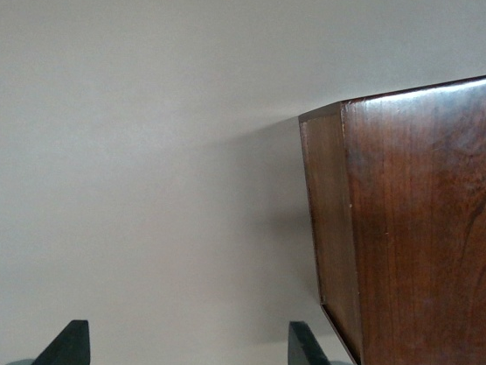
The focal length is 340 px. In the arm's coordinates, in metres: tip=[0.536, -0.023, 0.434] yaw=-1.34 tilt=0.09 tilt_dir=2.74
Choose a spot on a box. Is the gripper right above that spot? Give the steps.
Box: pixel (409, 234)
Where the gripper would land: (217, 205)
Offset right in the picture ≈ 0.223 m
Offset up in the picture ≈ -0.003 m
Picture right, in the arm's axes = (cos(yaw), sin(yaw)) = (cos(-1.34), sin(-1.34)) = (0.229, -0.973)
Picture up, in the arm's axes = (-sin(yaw), cos(yaw)) = (0.973, 0.229)
Move = offset right × picture right + offset up × picture up = 0.223 × (0.229, -0.973) + (-0.003) × (0.973, 0.229) = (0.048, -0.218) m
New position = tip + move = (0.536, -0.023) + (0.048, -0.218) = (0.584, -0.241) m
Length of the move = √(0.048² + (-0.218)²) = 0.223 m
Lined up (within 0.02 m)? 0.223 ≥ 0.02, so no
